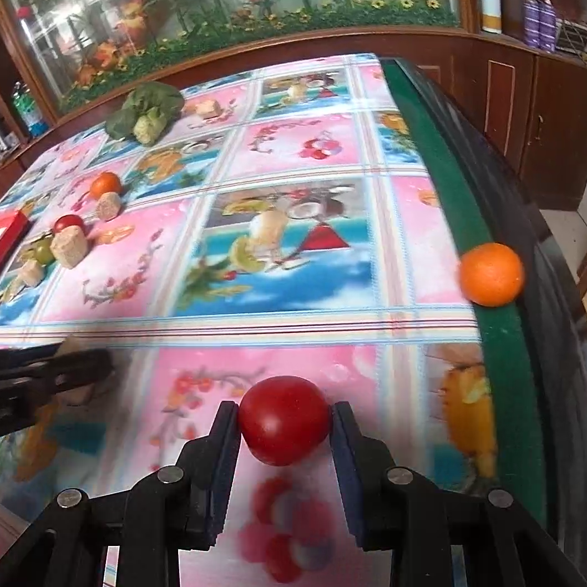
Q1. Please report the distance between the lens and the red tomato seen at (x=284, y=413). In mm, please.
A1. ~104 mm

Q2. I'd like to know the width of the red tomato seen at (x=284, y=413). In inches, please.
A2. ~1.2 in

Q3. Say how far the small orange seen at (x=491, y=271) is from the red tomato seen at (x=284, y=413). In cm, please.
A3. ~11.7 cm

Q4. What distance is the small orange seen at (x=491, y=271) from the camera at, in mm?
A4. ~138 mm

